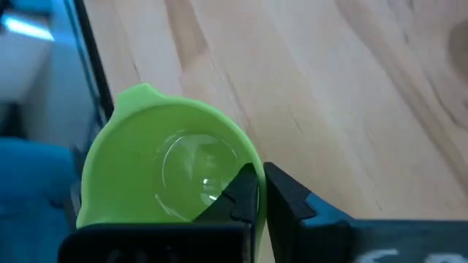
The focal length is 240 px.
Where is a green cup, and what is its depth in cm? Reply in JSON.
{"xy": [171, 150], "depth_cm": 12.8}
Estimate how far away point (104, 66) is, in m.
0.268
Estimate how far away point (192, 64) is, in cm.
19.0
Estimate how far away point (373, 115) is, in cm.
12.0
